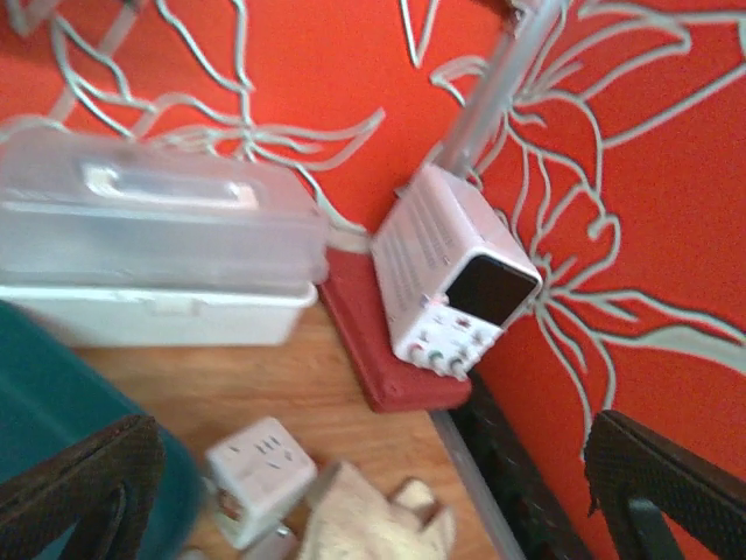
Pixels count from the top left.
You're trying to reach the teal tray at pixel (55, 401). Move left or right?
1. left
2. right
1
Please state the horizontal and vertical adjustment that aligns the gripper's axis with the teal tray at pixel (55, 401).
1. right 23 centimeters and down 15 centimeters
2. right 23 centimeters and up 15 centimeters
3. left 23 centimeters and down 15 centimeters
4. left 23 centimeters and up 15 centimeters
3
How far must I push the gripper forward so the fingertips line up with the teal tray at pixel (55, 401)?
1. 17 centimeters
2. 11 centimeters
1
